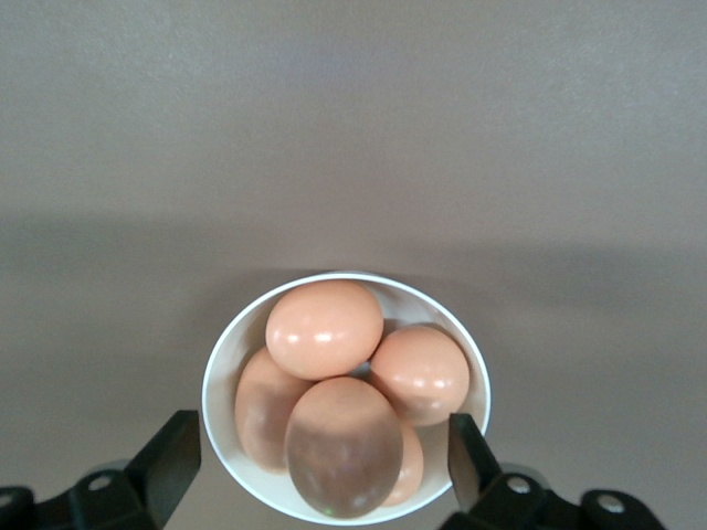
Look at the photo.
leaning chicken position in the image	Can't see any leaning chicken
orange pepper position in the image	Orange pepper not found
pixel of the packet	Packet not found
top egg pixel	(341, 445)
